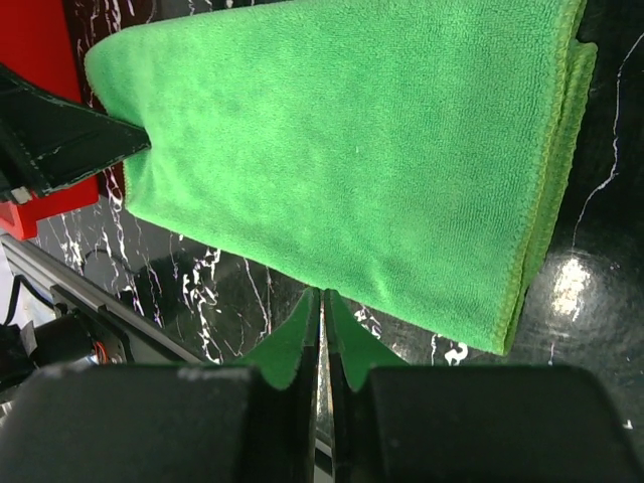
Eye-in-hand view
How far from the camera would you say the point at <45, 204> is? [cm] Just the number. 34.7
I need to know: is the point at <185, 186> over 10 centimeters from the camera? yes
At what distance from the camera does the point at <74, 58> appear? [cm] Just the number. 34.2
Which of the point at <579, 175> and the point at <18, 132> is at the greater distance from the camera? point at <18, 132>
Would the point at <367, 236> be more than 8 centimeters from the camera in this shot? yes
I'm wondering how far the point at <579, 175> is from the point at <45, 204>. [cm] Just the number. 40.0
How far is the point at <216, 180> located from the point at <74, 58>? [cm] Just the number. 21.1
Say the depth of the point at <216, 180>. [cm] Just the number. 25.6
